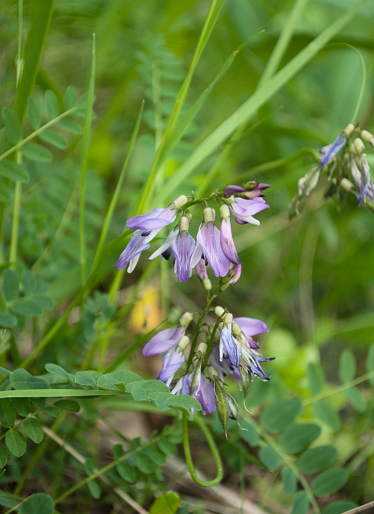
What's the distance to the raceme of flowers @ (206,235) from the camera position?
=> 15.9 cm
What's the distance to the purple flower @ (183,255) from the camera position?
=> 15.9 cm
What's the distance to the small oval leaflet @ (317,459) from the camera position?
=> 20.0 cm
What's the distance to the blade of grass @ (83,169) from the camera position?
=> 19.1 cm
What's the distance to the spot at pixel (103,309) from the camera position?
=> 19.7 cm
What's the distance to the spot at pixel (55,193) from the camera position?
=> 25.3 cm
